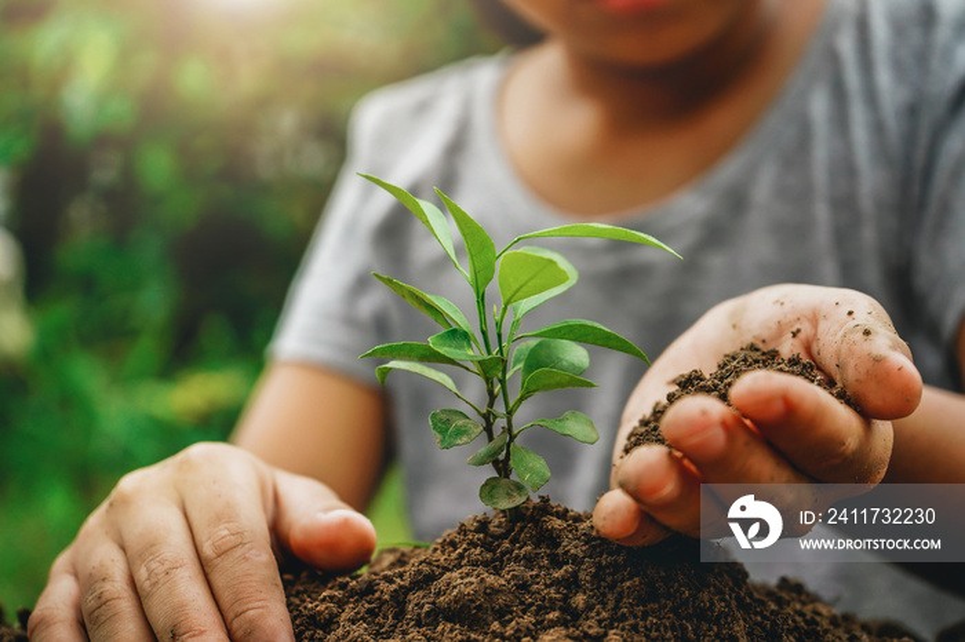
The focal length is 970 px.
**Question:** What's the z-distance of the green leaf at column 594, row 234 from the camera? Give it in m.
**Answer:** 0.270

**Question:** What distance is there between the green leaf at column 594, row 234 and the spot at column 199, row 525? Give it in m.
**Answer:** 0.160

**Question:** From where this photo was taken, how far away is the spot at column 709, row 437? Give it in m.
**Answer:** 0.239

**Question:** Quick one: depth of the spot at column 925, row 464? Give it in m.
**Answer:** 0.352

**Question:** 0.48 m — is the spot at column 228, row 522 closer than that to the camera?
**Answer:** Yes

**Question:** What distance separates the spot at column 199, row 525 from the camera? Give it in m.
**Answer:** 0.315

